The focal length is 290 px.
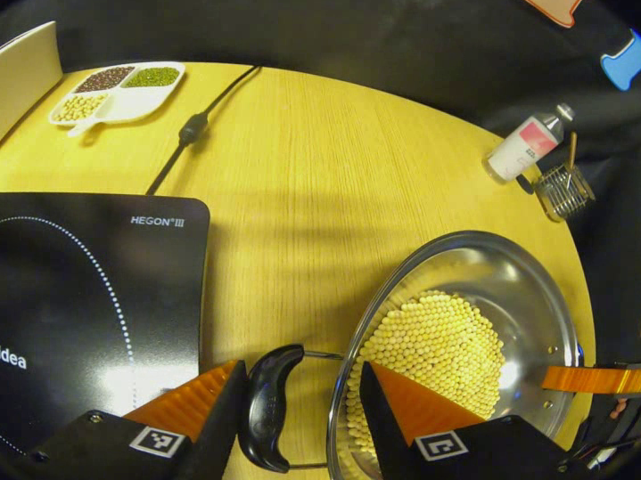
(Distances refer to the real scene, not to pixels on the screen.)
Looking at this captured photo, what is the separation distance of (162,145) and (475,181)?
1.273 ft

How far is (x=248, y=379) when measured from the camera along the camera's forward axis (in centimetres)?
12.2

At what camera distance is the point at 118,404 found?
0.095 meters

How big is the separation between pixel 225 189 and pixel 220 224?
3.8cm

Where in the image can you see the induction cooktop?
(65,308)

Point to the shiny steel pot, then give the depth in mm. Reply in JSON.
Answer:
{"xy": [464, 351], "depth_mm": 207}

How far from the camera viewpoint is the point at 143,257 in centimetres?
13.6

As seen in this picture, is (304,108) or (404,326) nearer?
(404,326)

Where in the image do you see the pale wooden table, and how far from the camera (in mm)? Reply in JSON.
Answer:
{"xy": [308, 183], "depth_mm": 254}

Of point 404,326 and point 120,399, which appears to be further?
point 404,326

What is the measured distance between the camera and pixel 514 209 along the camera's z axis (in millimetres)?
365

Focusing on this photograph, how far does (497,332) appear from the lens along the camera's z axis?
225 mm

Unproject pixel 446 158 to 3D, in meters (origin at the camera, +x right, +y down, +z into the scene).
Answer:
(0.172, -0.127, 0.350)

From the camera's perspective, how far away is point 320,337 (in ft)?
0.636

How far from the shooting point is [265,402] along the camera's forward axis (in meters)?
0.108

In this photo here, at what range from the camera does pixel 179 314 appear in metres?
0.129

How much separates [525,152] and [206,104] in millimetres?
429

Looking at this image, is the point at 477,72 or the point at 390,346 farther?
the point at 477,72

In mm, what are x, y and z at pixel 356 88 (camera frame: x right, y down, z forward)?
(55, -255, 365)

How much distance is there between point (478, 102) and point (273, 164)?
0.403 metres
